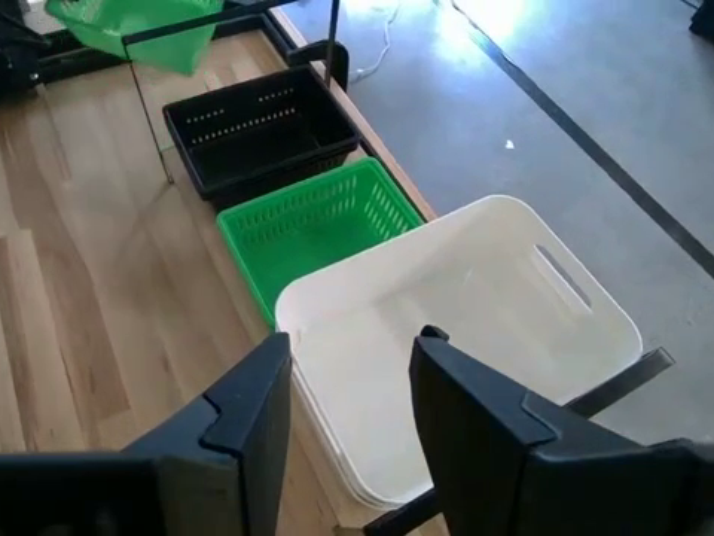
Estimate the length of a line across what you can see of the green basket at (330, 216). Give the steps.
Physical size ≈ 15.5 cm
Edge pixels: (242, 272), (386, 173)
Apparent size = √((386 − 242)² + (272 − 173)²) = 175 px
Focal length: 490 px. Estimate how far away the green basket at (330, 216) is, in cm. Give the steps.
Distance = focal length × physical size / apparent size = 490 × 15.5 / 175 = 43.4 cm
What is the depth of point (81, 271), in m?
0.487
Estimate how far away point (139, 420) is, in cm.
41.7
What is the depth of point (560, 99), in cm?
206.2
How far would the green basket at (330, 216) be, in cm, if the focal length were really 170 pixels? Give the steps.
Distance = focal length × physical size / apparent size = 170 × 15.5 / 175 = 15.1 cm
